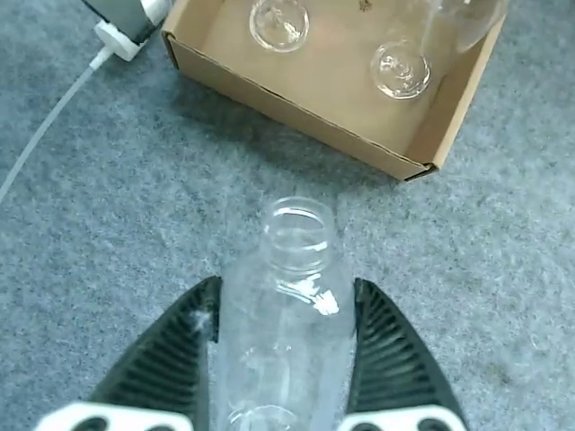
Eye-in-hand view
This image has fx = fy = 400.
* **the spot at pixel column 507, row 95 camera depth (centimetres):** 25.8
* **distance from camera to the spot at pixel column 383, row 71 (centimetres):** 24.9
* **measured distance the spot at pixel column 383, row 71 to the spot at pixel column 429, row 21 (centimetres):** 4.5
* **depth to the spot at pixel column 199, row 172 (centimetres):** 23.1
* **the spot at pixel column 429, row 21 distance from lens (centimetres):** 25.5
